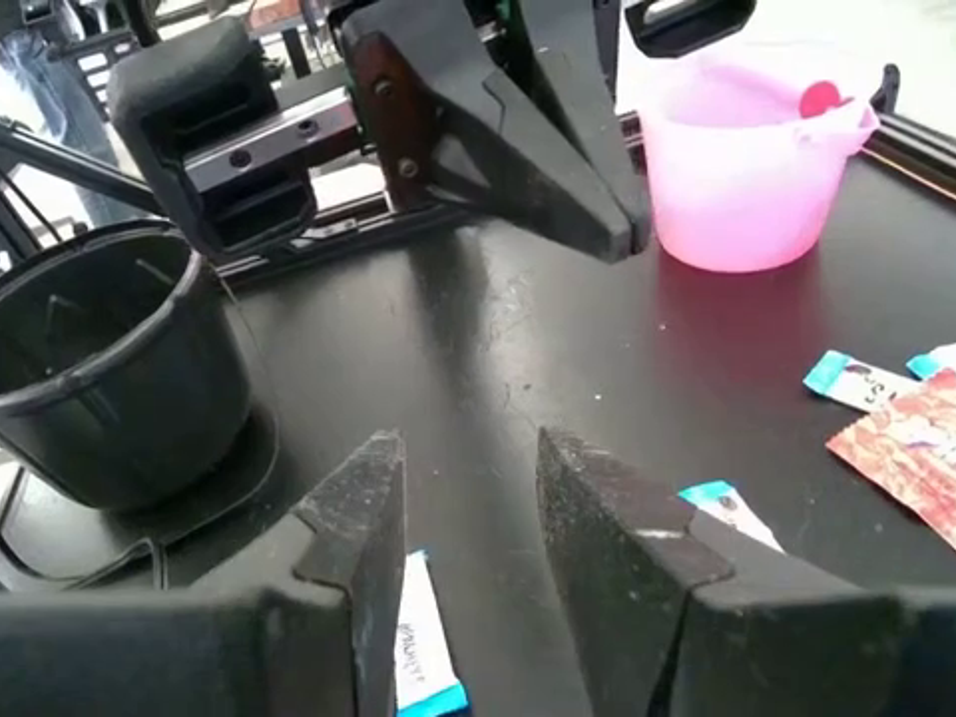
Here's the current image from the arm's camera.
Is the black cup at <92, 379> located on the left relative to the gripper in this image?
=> Yes
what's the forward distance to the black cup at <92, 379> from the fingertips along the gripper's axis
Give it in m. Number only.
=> 0.215
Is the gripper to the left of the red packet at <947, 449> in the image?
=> Yes
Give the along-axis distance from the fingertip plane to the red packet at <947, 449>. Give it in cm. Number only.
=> 18.1
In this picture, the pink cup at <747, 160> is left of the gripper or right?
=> right
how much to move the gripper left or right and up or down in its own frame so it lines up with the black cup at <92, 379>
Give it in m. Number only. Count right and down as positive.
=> [-0.176, 0.075]
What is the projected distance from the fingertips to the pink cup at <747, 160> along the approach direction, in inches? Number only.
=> 12.4
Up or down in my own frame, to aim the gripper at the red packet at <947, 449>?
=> down
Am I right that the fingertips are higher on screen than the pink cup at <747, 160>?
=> No
